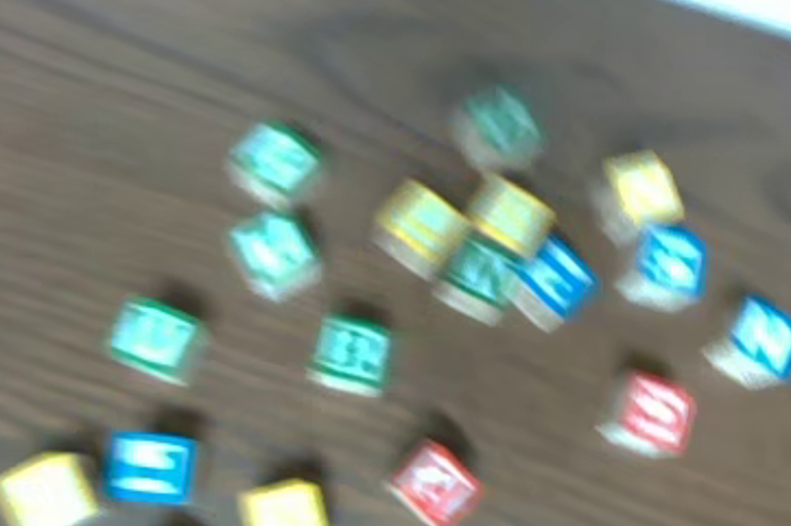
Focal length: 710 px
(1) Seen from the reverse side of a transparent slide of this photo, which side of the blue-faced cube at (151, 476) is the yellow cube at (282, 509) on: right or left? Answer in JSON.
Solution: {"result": "left"}
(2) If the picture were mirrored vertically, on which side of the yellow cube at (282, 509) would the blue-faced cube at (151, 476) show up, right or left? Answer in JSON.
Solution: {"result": "left"}
